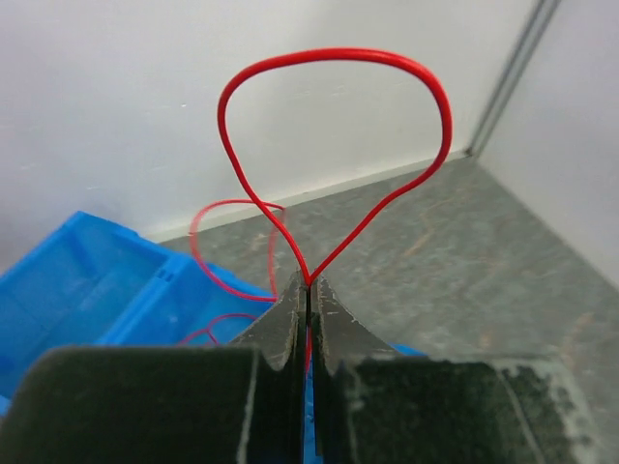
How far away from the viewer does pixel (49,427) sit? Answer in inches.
About 1.2 in
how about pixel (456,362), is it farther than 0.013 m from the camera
Yes
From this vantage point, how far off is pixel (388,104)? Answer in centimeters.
About 63.2 cm
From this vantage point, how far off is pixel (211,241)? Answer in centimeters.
About 58.6 cm
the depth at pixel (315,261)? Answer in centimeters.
About 57.8 cm
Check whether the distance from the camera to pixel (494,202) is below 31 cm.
No
